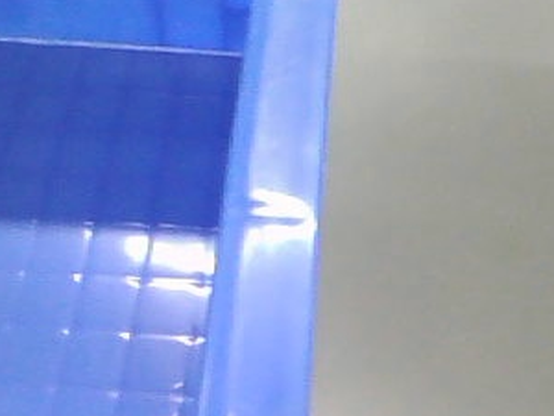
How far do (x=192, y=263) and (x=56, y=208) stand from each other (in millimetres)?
55

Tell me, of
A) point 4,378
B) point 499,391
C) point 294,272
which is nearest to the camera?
point 294,272

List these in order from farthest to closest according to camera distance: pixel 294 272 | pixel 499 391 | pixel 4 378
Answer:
pixel 499 391 → pixel 4 378 → pixel 294 272

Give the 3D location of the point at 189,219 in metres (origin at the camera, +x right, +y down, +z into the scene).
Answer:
(-0.031, 0.004, 0.323)

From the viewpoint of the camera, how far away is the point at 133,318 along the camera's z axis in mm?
298

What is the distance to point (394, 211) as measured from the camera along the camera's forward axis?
1.500 meters

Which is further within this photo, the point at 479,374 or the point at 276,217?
the point at 479,374

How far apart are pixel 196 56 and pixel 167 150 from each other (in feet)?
0.140

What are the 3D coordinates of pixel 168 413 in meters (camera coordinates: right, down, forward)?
(-0.033, 0.064, 0.280)

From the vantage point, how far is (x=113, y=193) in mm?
327

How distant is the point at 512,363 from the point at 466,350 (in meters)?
0.065

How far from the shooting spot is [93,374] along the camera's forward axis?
28.5cm

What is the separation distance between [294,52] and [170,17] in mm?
162

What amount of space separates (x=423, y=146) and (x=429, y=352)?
0.399 meters

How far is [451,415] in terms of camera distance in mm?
1277

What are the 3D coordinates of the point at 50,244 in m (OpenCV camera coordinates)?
(-0.078, 0.013, 0.314)

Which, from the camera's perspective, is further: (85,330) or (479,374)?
(479,374)

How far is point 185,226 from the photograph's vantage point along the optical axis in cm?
32.1

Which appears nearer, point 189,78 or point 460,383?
point 189,78

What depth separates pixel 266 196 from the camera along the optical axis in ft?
0.571

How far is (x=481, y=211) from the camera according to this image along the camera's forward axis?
4.890 feet

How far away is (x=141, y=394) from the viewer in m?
0.278

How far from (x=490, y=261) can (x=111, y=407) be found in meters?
1.227
